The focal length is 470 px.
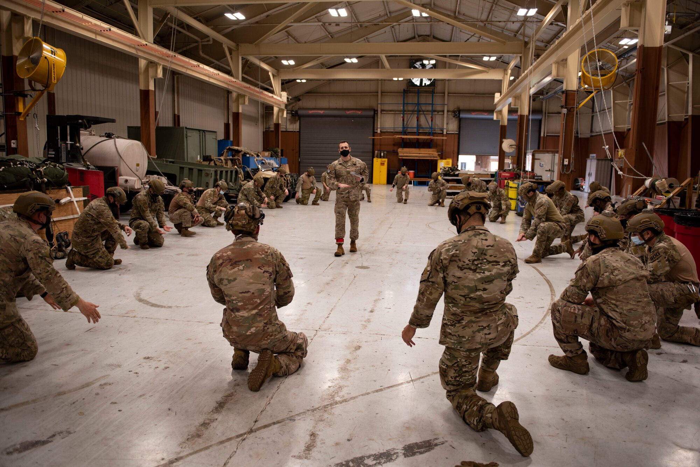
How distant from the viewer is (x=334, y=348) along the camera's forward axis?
3943mm

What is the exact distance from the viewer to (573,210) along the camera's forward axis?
27.8 ft

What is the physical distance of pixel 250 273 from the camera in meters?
3.18

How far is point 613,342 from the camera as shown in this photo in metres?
3.39

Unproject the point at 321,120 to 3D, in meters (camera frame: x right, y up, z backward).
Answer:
(-1.88, 7.33, -30.66)

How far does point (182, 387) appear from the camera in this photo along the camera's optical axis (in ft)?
10.6

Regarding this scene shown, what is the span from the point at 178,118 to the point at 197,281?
1662 cm

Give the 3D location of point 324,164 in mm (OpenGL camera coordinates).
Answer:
(-1647, 4514, -31000)

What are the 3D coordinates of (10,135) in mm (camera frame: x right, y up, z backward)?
(-7023, 2021, -9750)

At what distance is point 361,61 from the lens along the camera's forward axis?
28.9 metres

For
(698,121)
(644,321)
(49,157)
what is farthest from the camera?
(698,121)

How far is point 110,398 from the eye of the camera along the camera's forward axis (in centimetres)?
308

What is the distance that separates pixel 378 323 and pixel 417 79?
1072 inches

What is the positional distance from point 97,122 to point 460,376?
10.4m

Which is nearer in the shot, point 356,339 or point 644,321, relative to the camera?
point 644,321

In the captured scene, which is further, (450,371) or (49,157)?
(49,157)

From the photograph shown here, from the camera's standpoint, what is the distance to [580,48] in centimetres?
1158

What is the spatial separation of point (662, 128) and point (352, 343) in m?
19.4

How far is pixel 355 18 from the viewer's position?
68.8 feet

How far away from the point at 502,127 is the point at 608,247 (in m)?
23.2

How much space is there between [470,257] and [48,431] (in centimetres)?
263

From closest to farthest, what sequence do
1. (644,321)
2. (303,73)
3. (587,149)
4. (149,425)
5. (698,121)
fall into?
(149,425) < (644,321) < (698,121) < (303,73) < (587,149)

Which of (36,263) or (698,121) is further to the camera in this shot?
(698,121)
